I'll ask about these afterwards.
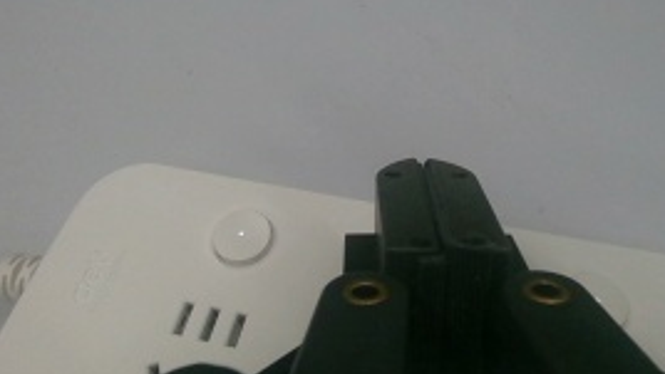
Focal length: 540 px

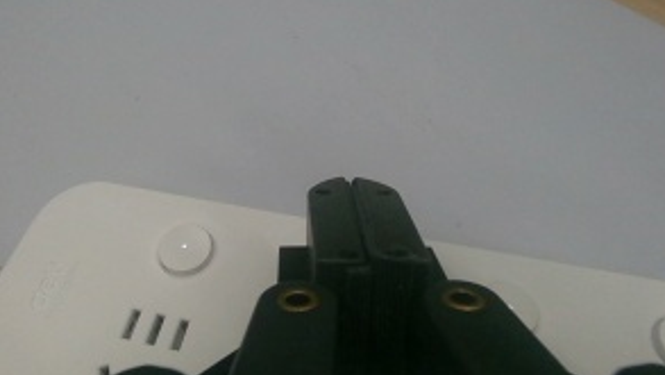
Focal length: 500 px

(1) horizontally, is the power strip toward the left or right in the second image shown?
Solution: left
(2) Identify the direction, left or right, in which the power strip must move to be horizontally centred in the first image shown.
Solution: right
